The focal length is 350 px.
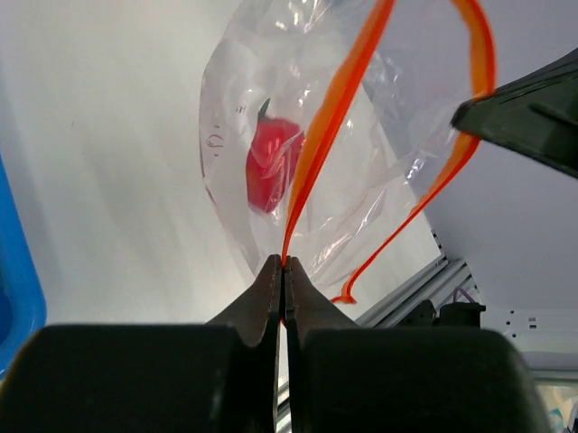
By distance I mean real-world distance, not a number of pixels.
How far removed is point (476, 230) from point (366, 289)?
0.363 m

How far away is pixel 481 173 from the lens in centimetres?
76.1

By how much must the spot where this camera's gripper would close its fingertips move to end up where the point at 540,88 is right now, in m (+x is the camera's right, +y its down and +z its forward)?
(0.128, -0.085, 0.026)

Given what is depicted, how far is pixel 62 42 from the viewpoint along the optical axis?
0.428 metres

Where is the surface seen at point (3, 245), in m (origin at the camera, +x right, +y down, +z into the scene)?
(-0.195, 0.018, 0.236)

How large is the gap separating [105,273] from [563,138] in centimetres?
40.9

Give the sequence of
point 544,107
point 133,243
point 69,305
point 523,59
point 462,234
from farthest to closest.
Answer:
point 462,234 > point 523,59 > point 133,243 > point 69,305 > point 544,107

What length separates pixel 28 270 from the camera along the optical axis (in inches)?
9.54

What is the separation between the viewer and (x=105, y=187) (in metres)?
0.406

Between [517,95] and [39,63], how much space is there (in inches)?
18.91

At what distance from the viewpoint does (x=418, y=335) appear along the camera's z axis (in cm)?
3.4

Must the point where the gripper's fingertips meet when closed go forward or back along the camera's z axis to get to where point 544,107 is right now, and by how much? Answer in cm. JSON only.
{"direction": "forward", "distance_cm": 2.9}

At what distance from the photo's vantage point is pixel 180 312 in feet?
1.360

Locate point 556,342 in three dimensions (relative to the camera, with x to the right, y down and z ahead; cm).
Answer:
(34.3, 15.8, 44.8)

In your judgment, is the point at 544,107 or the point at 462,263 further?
the point at 462,263

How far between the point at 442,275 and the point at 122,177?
676mm

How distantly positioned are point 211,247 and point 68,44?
0.308m

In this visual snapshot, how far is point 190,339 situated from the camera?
0.033 m

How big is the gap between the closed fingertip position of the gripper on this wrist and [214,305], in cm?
32.0

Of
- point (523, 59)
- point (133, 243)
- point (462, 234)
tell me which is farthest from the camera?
point (462, 234)

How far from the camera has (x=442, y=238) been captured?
34.16 inches

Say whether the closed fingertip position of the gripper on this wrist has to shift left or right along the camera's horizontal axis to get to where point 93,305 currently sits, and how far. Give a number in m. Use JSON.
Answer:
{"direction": "left", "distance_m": 0.203}

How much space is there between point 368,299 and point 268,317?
56.1cm

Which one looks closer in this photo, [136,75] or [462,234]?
[136,75]

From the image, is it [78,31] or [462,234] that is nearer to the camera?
[78,31]

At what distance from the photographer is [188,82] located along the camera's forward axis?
52.2cm

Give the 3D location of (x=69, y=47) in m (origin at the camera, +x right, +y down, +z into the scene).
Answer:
(-0.273, -0.214, 0.431)
